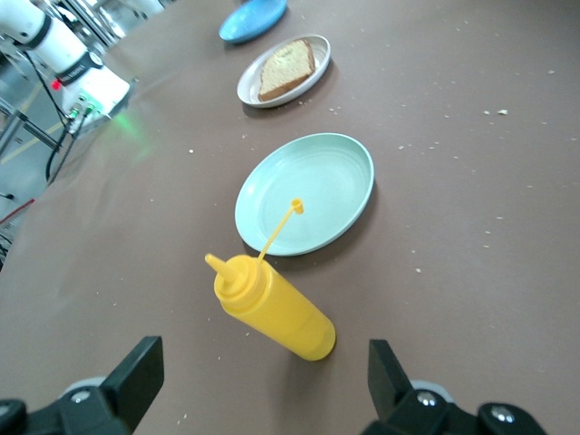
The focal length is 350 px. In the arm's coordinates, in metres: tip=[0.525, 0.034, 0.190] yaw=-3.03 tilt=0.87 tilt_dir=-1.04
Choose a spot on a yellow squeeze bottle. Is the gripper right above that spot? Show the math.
Yellow squeeze bottle: pixel (252, 292)
Going straight down, the gripper lands at: (377, 407)
Gap right in the image ≈ -0.040 m
Gap up in the image ≈ 0.057 m
Image right, in the arm's axes = (cos(yaw), sin(yaw)) = (cos(-3.03), sin(-3.03)) = (-0.994, -0.111)
Image up, in the arm's axes = (-sin(yaw), cos(yaw)) = (0.111, -0.994)
Move = gap right × image right + gap up × image up = -0.040 × (-0.994, -0.111) + 0.057 × (0.111, -0.994) = (0.046, -0.052) m
Goal = tip + move = (0.525, 0.034) + (0.046, -0.052) = (0.571, -0.018) m
Distance to move = √(0.046² + (-0.052)²) = 0.069 m
Lined up (within 0.02 m)? 0.069 ≥ 0.02, so no
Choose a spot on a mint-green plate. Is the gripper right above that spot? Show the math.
Mint-green plate: pixel (324, 169)
Going straight down, the gripper lands at: (377, 407)
Gap right in the image ≈ -0.024 m
Gap up in the image ≈ 0.299 m
Image right, in the arm's axes = (cos(yaw), sin(yaw)) = (cos(-3.03), sin(-3.03)) = (-0.994, -0.111)
Image up, in the arm's axes = (-sin(yaw), cos(yaw)) = (0.111, -0.994)
Move = gap right × image right + gap up × image up = -0.024 × (-0.994, -0.111) + 0.299 × (0.111, -0.994) = (0.057, -0.295) m
Goal = tip + move = (0.525, 0.034) + (0.057, -0.295) = (0.582, -0.261) m
Distance to move = √(0.057² + (-0.295)²) = 0.300 m
Lined up (within 0.02 m)? 0.300 ≥ 0.02, so no
